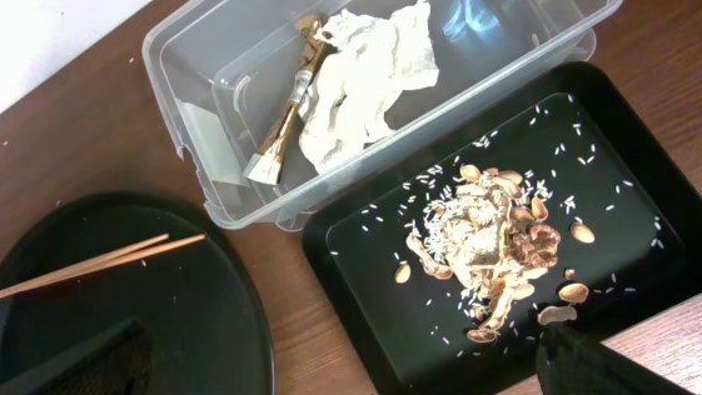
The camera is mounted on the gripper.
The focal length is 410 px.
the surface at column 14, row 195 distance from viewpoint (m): 0.480
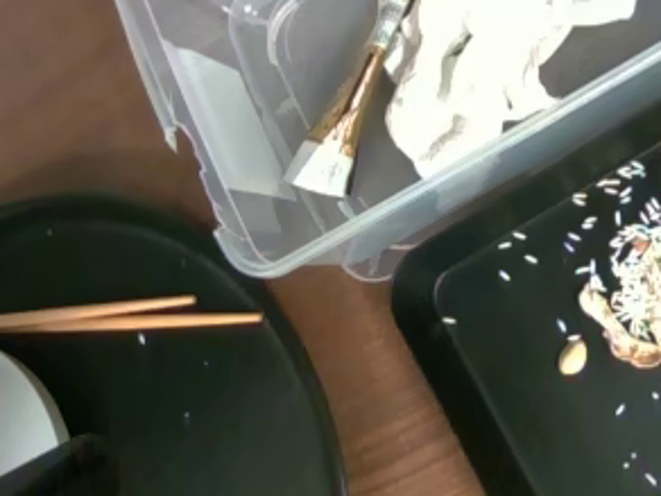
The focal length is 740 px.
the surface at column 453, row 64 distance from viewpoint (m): 0.351
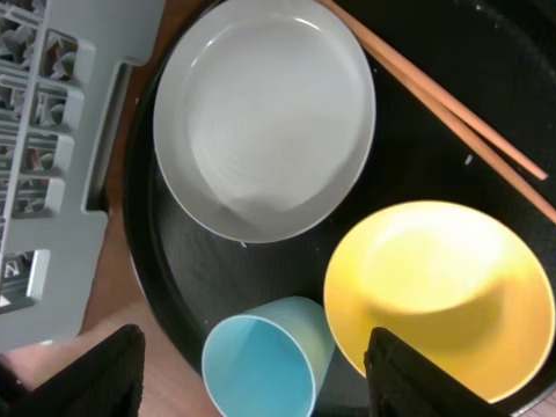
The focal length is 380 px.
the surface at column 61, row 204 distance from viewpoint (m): 0.329
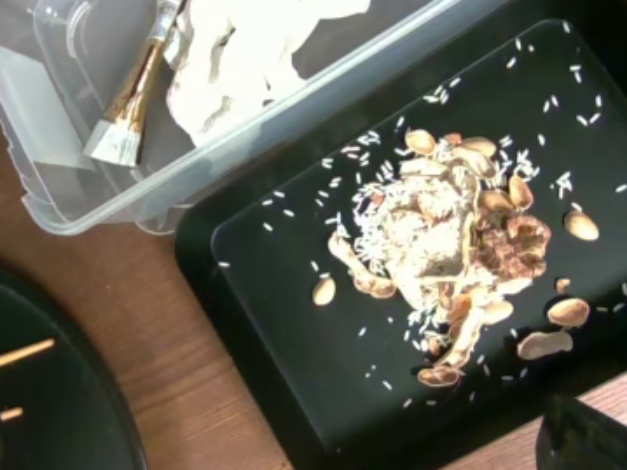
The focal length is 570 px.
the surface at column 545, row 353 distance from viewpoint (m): 0.327
